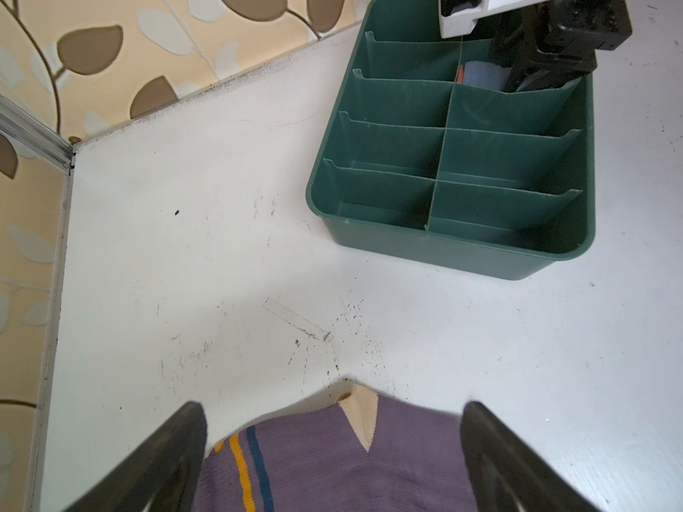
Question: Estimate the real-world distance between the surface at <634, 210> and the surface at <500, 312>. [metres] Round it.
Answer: 0.17 m

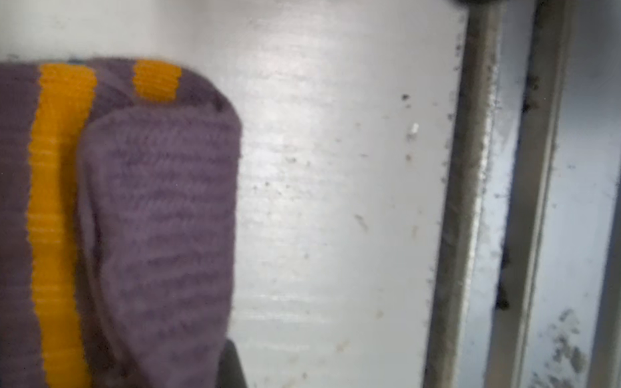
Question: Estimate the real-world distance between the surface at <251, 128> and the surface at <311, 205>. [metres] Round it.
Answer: 0.02 m

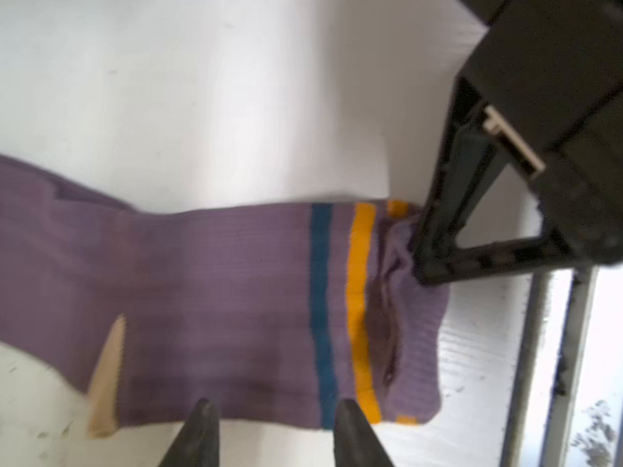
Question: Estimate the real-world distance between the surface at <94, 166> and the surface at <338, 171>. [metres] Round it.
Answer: 0.13 m

